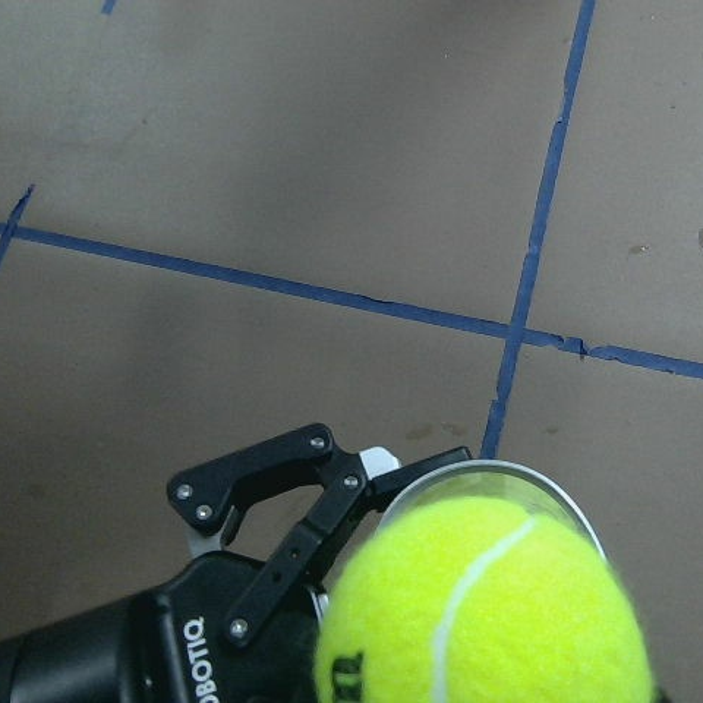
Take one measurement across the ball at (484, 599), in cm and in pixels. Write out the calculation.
Real size ≈ 6.5 cm
Edges: (331, 599), (629, 599)
Size in the image = 629 - 331 = 298 px
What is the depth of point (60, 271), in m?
0.510
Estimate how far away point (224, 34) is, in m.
0.551
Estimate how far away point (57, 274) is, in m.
0.509
